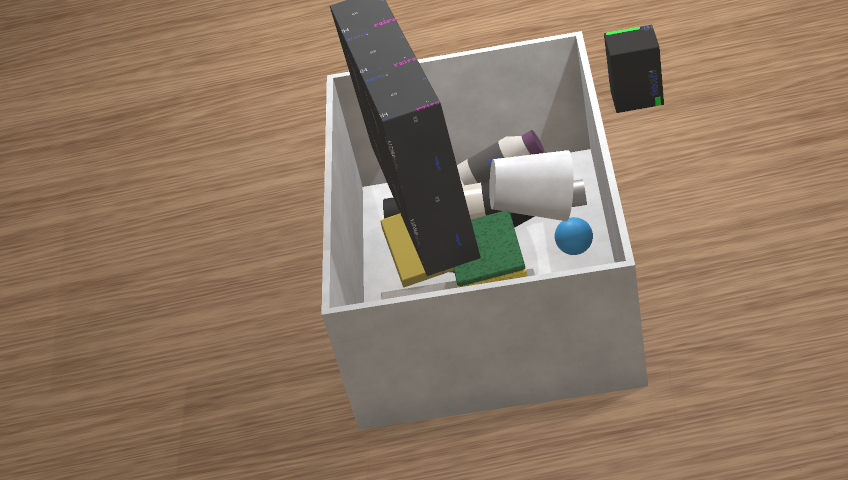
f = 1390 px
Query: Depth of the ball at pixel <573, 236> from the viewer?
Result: ~5.1 ft.
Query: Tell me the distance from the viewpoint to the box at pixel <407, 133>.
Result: ~4.3 ft.
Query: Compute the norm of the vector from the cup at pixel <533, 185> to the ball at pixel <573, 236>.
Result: ~0.4 ft.
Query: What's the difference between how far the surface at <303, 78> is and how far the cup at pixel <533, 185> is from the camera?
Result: ~1.6 ft.
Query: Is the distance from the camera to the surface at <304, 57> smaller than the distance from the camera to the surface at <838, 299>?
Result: No.
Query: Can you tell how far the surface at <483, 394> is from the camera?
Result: ~4.6 ft.
